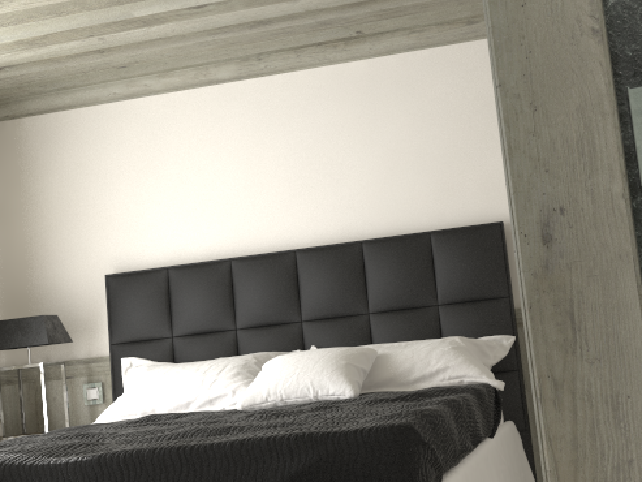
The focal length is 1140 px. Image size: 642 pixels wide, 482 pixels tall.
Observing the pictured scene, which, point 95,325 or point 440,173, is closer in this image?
point 440,173

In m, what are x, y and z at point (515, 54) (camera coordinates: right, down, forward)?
(0.26, -0.25, 1.53)

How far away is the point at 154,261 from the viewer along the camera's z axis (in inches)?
273

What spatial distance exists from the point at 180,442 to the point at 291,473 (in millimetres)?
450

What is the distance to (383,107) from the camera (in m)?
6.62

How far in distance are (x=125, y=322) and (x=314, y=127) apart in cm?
161

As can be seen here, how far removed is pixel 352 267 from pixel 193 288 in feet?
3.16

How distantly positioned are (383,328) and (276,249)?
2.73ft

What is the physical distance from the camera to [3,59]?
6225 mm

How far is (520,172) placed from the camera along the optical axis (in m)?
1.52

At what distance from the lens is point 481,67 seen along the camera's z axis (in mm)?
6476

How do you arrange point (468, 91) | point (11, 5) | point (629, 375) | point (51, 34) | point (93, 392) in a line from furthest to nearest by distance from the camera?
point (93, 392)
point (468, 91)
point (51, 34)
point (11, 5)
point (629, 375)

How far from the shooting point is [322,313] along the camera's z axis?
6.50 m

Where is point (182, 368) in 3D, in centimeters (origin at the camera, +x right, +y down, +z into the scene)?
(-75, 69, 628)

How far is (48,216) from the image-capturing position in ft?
23.4

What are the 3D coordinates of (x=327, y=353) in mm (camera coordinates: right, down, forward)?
(34, 563, 5718)

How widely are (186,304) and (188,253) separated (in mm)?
341

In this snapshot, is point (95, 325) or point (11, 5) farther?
point (95, 325)

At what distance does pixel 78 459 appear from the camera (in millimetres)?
3841

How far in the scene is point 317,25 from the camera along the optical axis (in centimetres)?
620

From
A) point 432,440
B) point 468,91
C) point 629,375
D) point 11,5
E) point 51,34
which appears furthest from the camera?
point 468,91

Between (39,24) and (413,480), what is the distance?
327 cm

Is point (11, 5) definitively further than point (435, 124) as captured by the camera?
No
